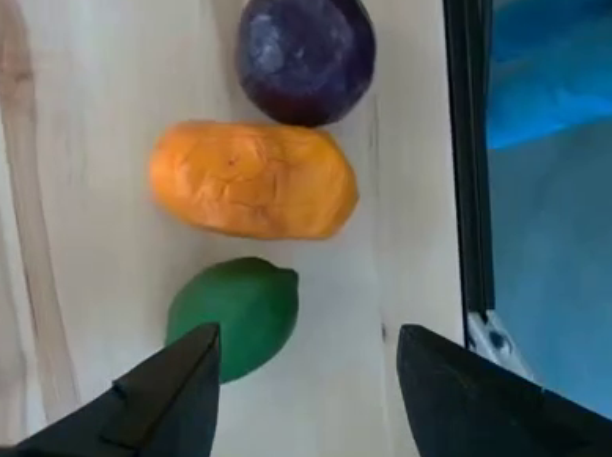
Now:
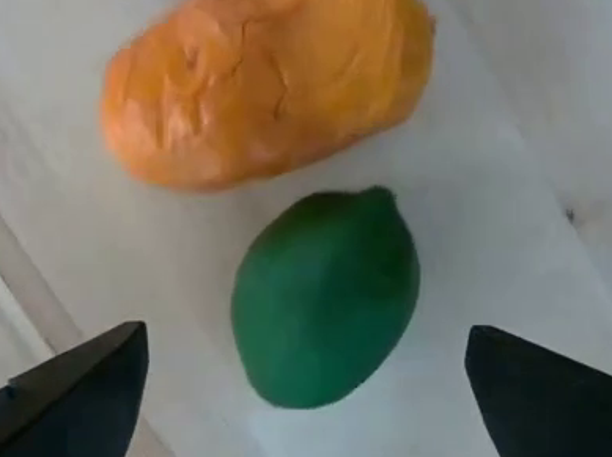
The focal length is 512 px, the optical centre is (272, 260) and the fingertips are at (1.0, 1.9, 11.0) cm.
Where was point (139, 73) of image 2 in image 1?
[199, 151]
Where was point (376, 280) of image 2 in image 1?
[272, 321]
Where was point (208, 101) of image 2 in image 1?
[231, 187]
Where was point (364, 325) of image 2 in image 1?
[256, 343]
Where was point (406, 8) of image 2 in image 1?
[348, 189]
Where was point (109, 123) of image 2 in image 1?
[163, 166]
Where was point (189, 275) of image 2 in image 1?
[148, 269]
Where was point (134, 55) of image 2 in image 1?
[200, 139]
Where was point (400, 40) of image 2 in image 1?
[340, 203]
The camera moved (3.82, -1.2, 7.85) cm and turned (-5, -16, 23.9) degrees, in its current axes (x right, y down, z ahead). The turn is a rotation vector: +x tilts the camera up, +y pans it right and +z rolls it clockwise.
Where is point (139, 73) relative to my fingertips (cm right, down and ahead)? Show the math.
Same point in image 1: (199, 151)
Lens distortion: small
Without the rotation = (199, 151) rotated by (5, 16, -23.9) degrees = (291, 116)
Parallax in x = 291 - 139 = 152 px
Pixels from centre = 291 - 272 = 19 px
Depth = (focal length × move right - pixels from centre × move ahead) / parallax = (512 × 3.82 - 19 × 7.85) / 152 = (1955.84 - 149.15) / 152 = 1806.69 / 152 = 11.9 cm
Right of the camera = (x - centre x) × depth / focal length = (139 - 272) × 11.9 / 512 = -3.1 cm
Down from the camera = (y - centre y) × depth / focal length = (73 - 260) × 11.9 / 512 = -4.3 cm
From the fingertips = (right, down, depth) - fingertips = (-3.1, -4.3, 11.9) - (1.0, 1.9, 11.0) = (-4.1, -6.2, 0.9) cm
Between the fingers? no
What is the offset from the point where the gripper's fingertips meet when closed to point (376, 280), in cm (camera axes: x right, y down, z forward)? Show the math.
Same point in image 1: (272, 321)
Lens distortion: small
Without the rotation = (272, 321) rotated by (5, 16, -23.9) degrees = (431, 243)
Parallax in x = 431 - 376 = 55 px
Pixels from centre = 431 - 272 = 159 px
Depth = (focal length × move right - pixels from centre × move ahead) / parallax = (512 × 3.82 - 159 × 7.85) / 55 = (1955.84 - 1248.15) / 55 = 707.69 / 55 = 12.9 cm
Right of the camera = (x - centre x) × depth / focal length = (376 - 272) × 12.9 / 512 = 2.6 cm
Down from the camera = (y - centre y) × depth / focal length = (280 - 260) × 12.9 / 512 = 0.5 cm
From the fingertips = (right, down, depth) - fingertips = (2.6, 0.5, 12.9) - (1.0, 1.9, 11.0) = (1.6, -1.4, 1.9) cm
Between the fingers? no
